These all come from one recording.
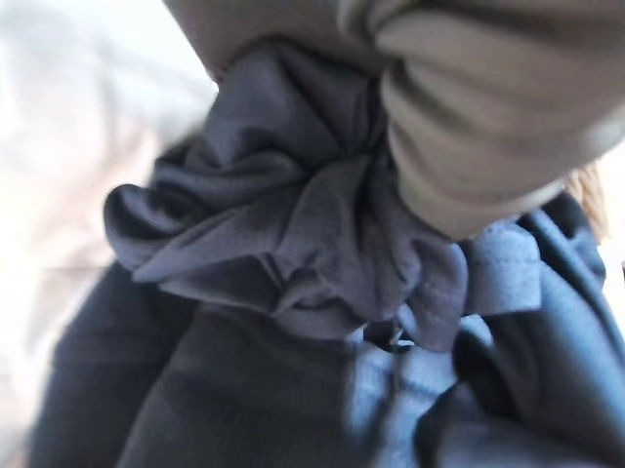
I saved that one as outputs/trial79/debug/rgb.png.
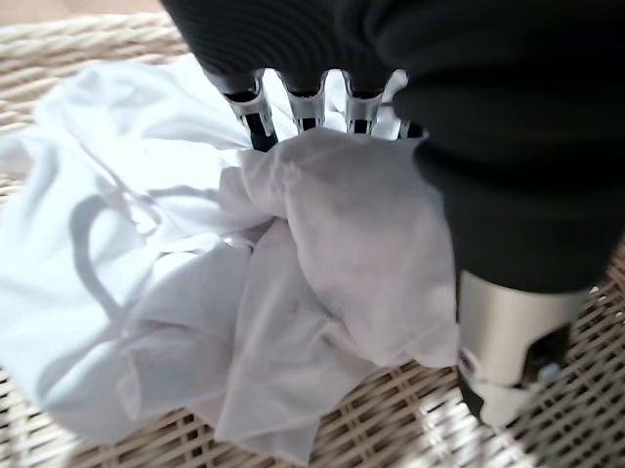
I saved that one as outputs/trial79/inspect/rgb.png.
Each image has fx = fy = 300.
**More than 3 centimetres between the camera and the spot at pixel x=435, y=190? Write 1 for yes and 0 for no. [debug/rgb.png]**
1

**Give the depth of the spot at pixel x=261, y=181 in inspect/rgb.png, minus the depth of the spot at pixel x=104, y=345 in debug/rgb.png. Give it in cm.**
3.6 centimetres

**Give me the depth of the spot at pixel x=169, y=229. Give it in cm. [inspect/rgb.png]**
15.0 centimetres

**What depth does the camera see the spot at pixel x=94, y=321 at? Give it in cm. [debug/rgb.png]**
8.9 centimetres

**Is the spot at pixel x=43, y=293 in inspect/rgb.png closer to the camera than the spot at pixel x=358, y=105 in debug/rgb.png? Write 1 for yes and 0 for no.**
0

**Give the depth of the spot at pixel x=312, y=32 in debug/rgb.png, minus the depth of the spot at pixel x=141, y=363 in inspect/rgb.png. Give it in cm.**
-5.5 centimetres

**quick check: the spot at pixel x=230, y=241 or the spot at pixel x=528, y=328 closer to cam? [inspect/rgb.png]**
the spot at pixel x=528, y=328

